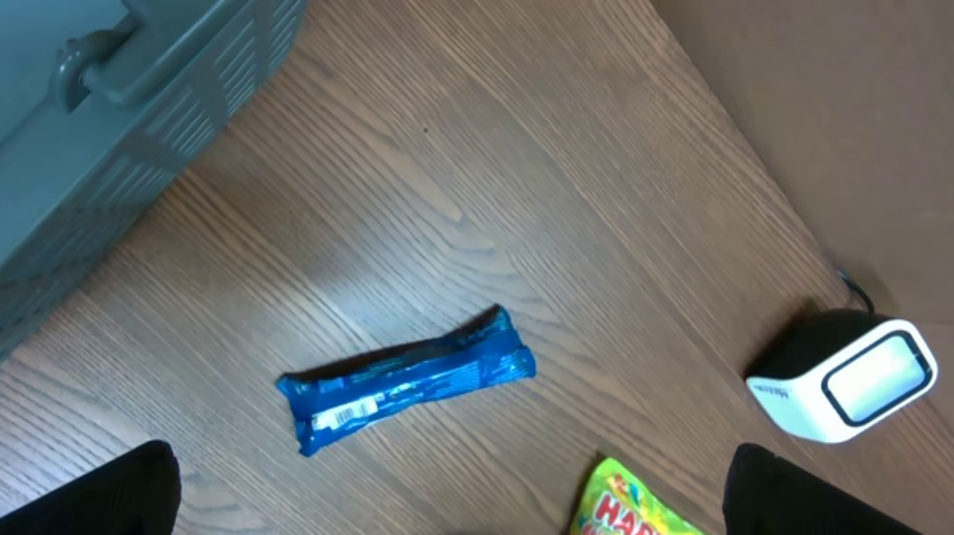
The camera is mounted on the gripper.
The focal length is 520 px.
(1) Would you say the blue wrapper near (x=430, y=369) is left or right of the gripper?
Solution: left
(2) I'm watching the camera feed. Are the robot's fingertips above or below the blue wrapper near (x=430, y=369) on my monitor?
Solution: below
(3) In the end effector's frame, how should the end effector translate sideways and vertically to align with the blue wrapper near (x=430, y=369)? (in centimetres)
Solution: left by 1.1 centimetres / down by 15.7 centimetres
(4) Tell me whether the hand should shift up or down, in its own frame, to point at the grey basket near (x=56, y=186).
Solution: up
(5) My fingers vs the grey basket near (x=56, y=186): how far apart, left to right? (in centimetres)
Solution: left by 12.3 centimetres
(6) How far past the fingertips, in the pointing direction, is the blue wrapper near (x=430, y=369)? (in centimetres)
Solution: 25.7 centimetres
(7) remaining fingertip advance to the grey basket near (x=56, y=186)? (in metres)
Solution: 0.090 metres
